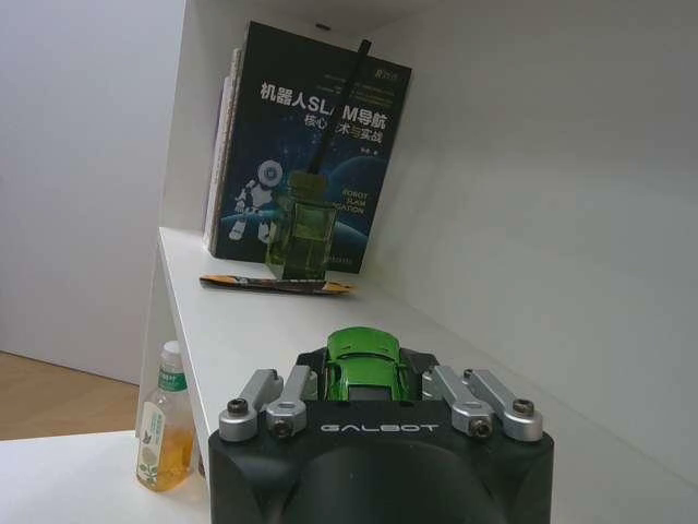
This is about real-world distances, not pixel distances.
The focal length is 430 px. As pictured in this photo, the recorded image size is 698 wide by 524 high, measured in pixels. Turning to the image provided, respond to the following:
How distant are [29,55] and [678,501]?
240.9 cm

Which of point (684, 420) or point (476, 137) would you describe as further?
point (476, 137)

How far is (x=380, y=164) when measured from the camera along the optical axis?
0.519m

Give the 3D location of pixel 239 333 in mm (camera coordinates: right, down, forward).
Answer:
(-74, 48, 304)

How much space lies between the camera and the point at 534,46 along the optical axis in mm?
340

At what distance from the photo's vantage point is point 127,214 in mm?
1996

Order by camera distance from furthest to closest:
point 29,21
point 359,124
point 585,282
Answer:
point 29,21 → point 359,124 → point 585,282

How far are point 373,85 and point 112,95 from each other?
5.891ft

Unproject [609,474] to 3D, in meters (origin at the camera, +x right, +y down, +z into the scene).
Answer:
(0.140, 0.110, 0.222)

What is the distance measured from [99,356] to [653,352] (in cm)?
239.5

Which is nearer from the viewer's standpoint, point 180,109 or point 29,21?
point 180,109

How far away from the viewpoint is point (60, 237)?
201.3cm

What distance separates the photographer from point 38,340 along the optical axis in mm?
2122

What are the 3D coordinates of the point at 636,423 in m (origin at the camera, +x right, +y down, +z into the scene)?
(0.173, 0.093, 0.249)

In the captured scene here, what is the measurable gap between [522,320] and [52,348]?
243.5cm

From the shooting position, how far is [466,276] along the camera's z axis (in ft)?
1.270

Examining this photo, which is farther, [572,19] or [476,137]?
[476,137]

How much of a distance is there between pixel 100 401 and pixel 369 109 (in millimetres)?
1978

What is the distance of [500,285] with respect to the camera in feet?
1.151

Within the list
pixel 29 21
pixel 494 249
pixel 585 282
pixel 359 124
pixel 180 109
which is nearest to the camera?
pixel 585 282

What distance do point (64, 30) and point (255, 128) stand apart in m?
1.876

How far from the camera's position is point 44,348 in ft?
6.984

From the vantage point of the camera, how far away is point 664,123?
0.250 m
